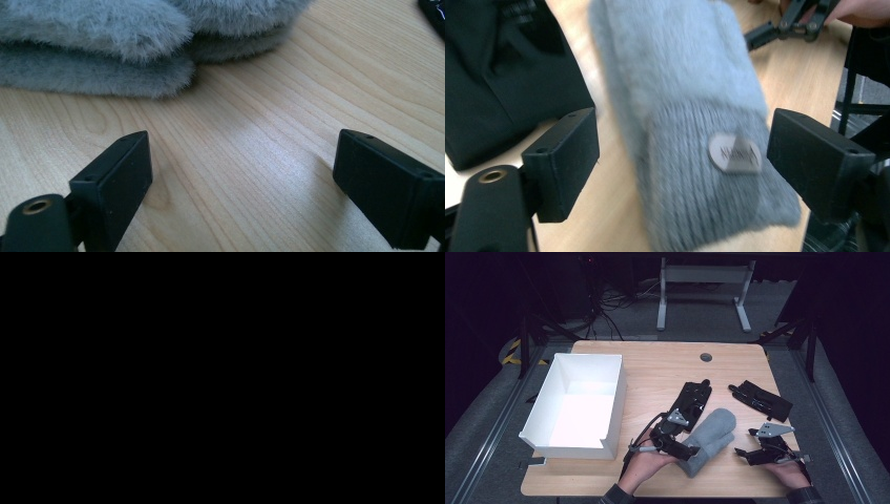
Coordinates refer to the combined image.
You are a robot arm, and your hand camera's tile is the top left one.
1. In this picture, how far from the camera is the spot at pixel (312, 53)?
14 centimetres.
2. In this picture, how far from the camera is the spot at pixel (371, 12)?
16 centimetres.
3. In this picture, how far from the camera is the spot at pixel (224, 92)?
12 centimetres.
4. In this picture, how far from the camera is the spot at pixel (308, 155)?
11 centimetres.
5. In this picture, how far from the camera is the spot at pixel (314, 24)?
15 centimetres.
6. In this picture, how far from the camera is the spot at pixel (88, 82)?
12 centimetres.
